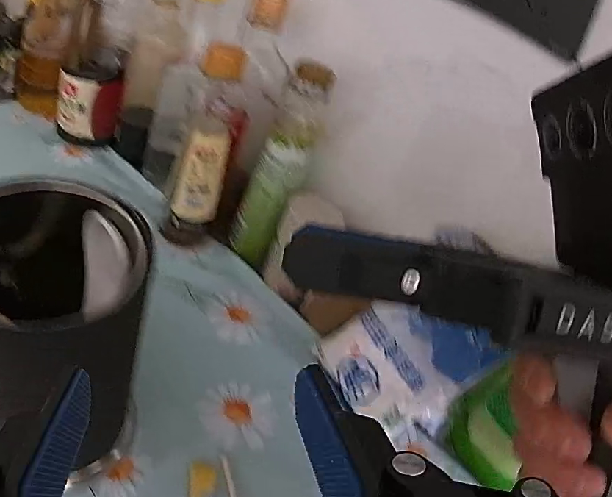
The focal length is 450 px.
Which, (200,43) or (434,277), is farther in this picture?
(200,43)

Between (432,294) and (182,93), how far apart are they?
15.69 inches

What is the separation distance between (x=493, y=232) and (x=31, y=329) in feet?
1.128

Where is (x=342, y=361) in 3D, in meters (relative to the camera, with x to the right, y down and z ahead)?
(0.032, 0.091, 0.366)

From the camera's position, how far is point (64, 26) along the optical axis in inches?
19.46

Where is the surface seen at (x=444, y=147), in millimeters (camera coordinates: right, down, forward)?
(119, -84, 366)

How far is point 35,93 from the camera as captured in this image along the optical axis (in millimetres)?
532

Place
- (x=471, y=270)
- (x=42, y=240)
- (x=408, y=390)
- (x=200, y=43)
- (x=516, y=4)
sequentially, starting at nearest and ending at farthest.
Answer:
(x=471, y=270) < (x=42, y=240) < (x=516, y=4) < (x=408, y=390) < (x=200, y=43)

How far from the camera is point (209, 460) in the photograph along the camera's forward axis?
287 mm

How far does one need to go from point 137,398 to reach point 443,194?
0.296m

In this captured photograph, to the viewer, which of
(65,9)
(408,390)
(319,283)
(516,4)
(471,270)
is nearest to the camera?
(471,270)

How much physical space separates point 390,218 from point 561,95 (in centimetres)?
25.5

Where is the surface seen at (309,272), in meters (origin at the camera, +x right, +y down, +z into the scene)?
(0.001, 0.007, 0.142)

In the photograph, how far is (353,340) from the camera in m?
0.365

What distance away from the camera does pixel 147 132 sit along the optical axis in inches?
19.22

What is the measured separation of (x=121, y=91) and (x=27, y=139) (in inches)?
5.67

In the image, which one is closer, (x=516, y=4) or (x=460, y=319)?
(x=460, y=319)

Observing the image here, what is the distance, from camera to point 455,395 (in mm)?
352

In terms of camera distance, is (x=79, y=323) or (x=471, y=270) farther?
(x=79, y=323)

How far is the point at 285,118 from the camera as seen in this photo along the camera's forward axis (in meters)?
0.381

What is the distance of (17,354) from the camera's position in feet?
0.465

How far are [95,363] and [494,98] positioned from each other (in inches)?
13.02

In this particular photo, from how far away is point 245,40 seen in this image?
1.254 feet
